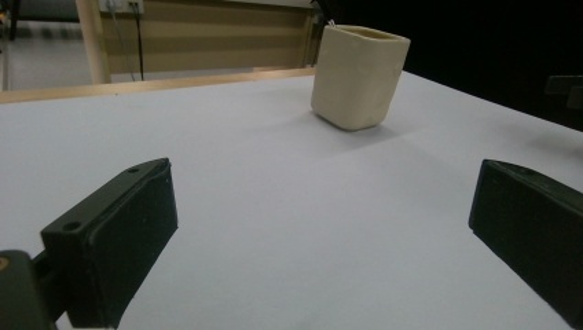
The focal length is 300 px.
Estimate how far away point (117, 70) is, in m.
1.389
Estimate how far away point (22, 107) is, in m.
0.300
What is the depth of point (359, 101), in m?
0.336
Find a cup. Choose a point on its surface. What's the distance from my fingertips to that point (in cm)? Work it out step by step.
Where the fingertips would meet: pixel (318, 182), depth ≈ 11.2 cm
Cup: pixel (356, 76), depth ≈ 32.2 cm
Forward = object depth − fingertip depth = 32.2 − 11.2 = 21.0 cm
Right of the fingertips ≈ 6.2 cm
Down from the fingertips ≈ -10.2 cm
Distance = √(forward² + right² + down²) = √(21.0² + 6.2² + (-10.2)²) = 24.2 cm
